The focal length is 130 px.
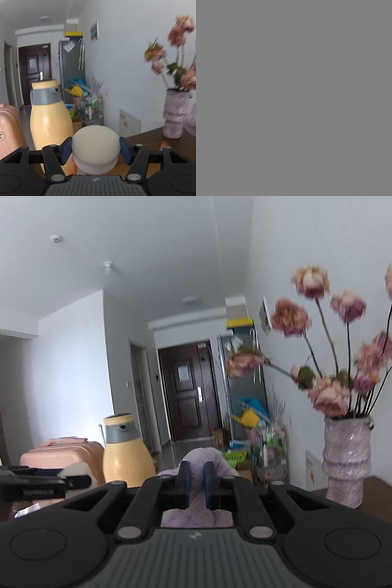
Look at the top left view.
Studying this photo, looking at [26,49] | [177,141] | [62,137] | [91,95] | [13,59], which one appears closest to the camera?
[62,137]

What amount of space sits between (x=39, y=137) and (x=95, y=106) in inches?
67.35

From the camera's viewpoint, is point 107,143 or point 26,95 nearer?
point 107,143

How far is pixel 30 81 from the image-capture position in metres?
4.125

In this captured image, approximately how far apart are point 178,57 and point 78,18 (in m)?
3.355

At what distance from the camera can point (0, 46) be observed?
2.229 m

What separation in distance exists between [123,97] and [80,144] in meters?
1.415

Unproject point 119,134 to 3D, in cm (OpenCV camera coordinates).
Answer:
(28.3, 47.6, 167.3)

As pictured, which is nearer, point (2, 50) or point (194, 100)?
point (194, 100)

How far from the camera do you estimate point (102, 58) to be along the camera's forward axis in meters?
1.959

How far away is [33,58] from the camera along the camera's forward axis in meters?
4.026

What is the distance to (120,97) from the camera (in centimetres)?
157.4

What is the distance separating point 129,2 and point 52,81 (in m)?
1.281

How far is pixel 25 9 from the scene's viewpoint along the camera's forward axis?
2.188 m

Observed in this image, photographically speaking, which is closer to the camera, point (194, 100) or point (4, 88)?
point (194, 100)

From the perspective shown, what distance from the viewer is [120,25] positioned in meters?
1.327

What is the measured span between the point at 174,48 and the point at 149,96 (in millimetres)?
476

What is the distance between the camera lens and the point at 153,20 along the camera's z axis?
84.6 centimetres

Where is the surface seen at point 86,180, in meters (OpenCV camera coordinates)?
(-0.006, 0.039, 0.054)

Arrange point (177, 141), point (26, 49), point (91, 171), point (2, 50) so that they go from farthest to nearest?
point (26, 49) > point (2, 50) > point (177, 141) > point (91, 171)

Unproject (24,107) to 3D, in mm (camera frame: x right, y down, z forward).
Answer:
(-2544, 308, 4027)

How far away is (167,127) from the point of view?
1.911 feet

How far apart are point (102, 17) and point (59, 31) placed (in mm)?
2983
